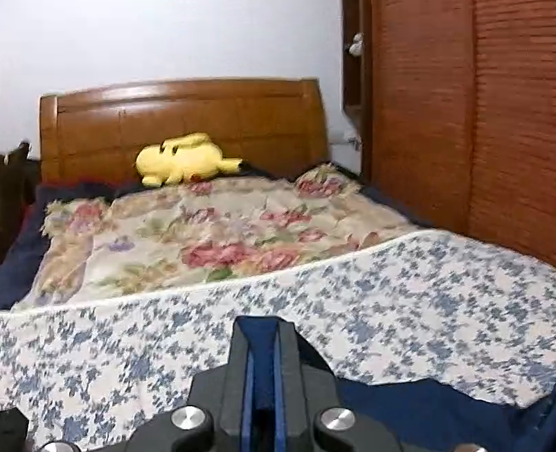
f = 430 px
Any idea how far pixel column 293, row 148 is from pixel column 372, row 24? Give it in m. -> 0.74 meters
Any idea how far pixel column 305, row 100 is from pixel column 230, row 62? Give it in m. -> 0.43 meters
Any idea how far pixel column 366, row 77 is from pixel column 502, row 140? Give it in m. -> 0.86 meters
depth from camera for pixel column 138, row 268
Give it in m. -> 1.13 meters
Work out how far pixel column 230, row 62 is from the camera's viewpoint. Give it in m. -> 2.03 meters
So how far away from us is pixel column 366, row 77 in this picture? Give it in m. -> 1.86 meters
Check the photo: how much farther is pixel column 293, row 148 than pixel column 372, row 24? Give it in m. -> 0.35 meters
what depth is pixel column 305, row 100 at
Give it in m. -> 2.14 meters
